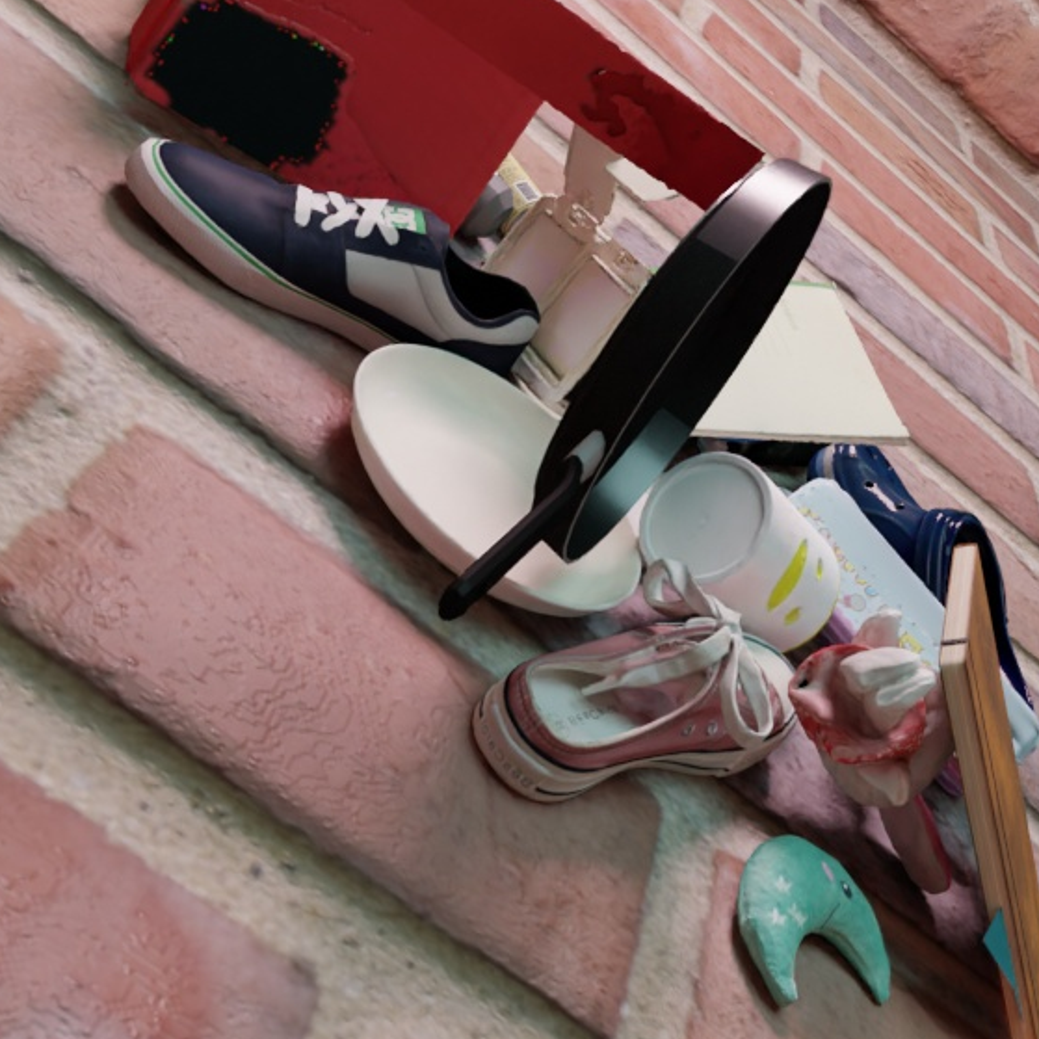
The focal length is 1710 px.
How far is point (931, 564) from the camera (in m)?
1.140
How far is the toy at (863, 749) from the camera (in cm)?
89.6
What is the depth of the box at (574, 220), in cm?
99.1
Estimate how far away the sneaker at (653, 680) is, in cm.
83.8
